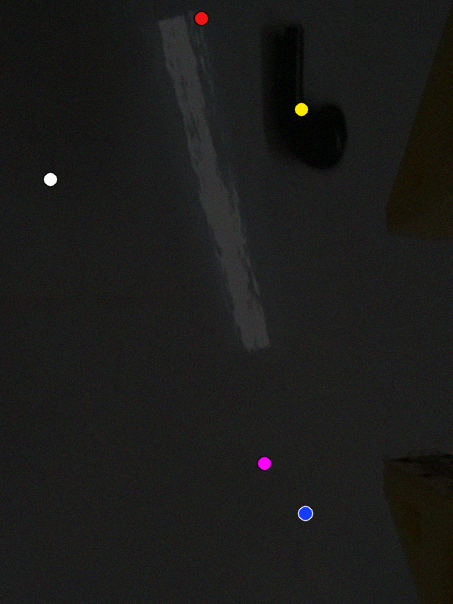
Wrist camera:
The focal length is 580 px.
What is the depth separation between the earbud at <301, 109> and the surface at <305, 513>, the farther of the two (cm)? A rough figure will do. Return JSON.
{"answer_cm": 6}

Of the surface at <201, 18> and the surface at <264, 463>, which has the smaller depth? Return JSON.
{"answer": "surface at <201, 18>"}

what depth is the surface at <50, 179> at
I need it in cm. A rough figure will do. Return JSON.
{"answer_cm": 11}

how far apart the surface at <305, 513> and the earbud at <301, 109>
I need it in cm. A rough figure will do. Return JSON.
{"answer_cm": 13}

